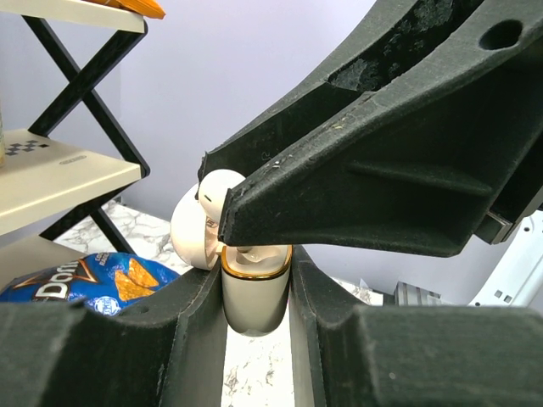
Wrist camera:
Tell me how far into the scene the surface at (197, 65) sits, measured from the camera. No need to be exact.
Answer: roughly 70 cm
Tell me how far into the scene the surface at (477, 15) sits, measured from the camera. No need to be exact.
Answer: roughly 8 cm
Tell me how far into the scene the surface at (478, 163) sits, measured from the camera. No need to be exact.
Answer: roughly 10 cm
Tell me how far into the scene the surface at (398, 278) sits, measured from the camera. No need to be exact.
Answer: roughly 75 cm
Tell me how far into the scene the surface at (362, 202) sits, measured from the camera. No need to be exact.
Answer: roughly 9 cm
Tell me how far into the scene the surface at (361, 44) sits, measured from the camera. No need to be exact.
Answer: roughly 10 cm
